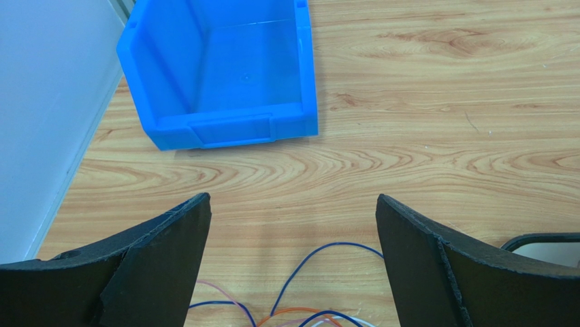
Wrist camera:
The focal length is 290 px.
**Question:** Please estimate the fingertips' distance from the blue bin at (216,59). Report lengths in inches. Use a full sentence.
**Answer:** Distance from the claw tips to the blue bin is estimated at 11.6 inches.

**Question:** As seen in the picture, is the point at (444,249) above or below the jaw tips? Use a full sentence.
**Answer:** In the picture, the point at (444,249) is below the jaw tips.

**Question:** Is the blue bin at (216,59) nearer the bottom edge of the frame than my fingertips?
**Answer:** No.

